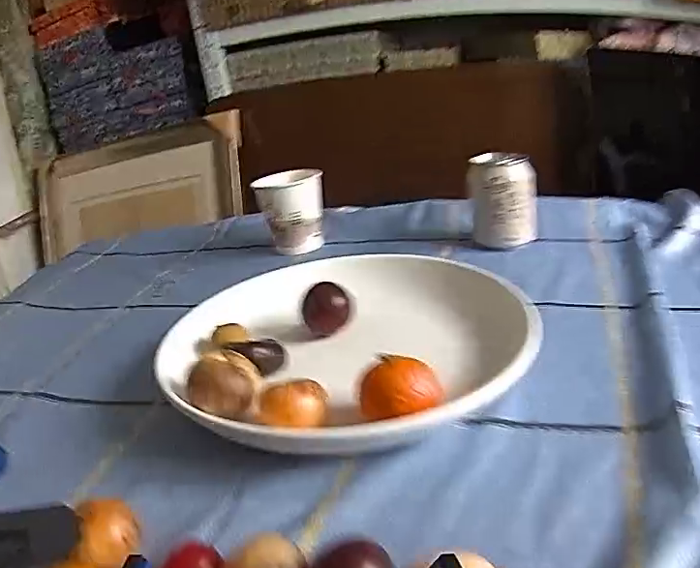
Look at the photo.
ok so pixel (389, 217) and pixel (405, 423), which one is further away from the camera in this shot
Answer in a sentence.
Between pixel (405, 423) and pixel (389, 217), the one that lies farther from the camera is pixel (389, 217).
please estimate depth for pixel (74, 399)
I need it in m. Roughly is fine. Answer in a sentence.
The camera sees pixel (74, 399) at a depth of 0.4 metres.
Tell me the distance between the camera and pixel (184, 72). I need it in m. Roughly is fine. Answer in a sentence.
The estimated depth of pixel (184, 72) from the camera is 1.6 metres.
1 metre: is pixel (75, 124) farther than that from the camera? True or false?
true
Any idea how far pixel (103, 226) is from pixel (405, 423) (m)? Roughly is fine. Answer in a sentence.
The estimated distance from pixel (405, 423) to pixel (103, 226) is 1.5 metres.
Camera-to-pixel (32, 105) range (m)? Roughly is fine. Answer in a sentence.
The camera's distance to pixel (32, 105) comes out to 1.7 metres.
How much is the distance from pixel (74, 399) to pixel (389, 217) (m)? Roughly is fine. Answer in a sentence.
The 3D distance between pixel (74, 399) and pixel (389, 217) comes to 0.4 metres.
